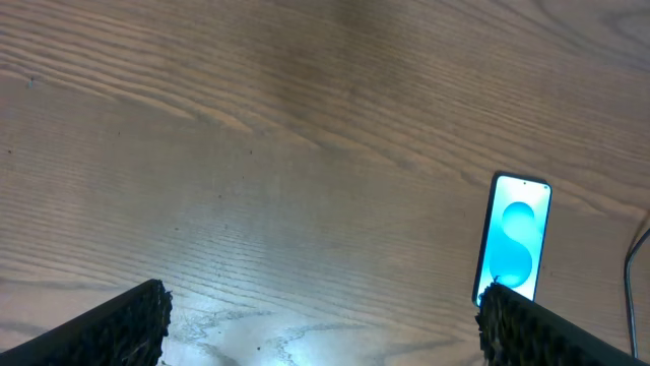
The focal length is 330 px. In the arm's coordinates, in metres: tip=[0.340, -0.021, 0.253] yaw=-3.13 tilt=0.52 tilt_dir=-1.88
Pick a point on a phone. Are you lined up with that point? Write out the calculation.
Phone: pixel (520, 193)
Where the gripper would land: (282, 222)
Error right in the image ≈ 0.277 m
Error up in the image ≈ 0.034 m
Image right, in the arm's axes = (cos(yaw), sin(yaw)) = (cos(-3.13), sin(-3.13)) = (-1.000, -0.012)
Image up, in the arm's axes = (-sin(yaw), cos(yaw)) = (0.012, -1.000)
Move = error right * image right + error up * image up = 0.277 * (-1.000, -0.012) + 0.034 * (0.012, -1.000) = (-0.277, -0.037) m
New position = tip + move = (0.340, -0.021) + (-0.277, -0.037) = (0.063, -0.058) m
Distance to move = sqrt((-0.277)^2 + (-0.037)^2) = 0.279 m
Lined up (within 0.02 m)? 0.279 >= 0.02, so no
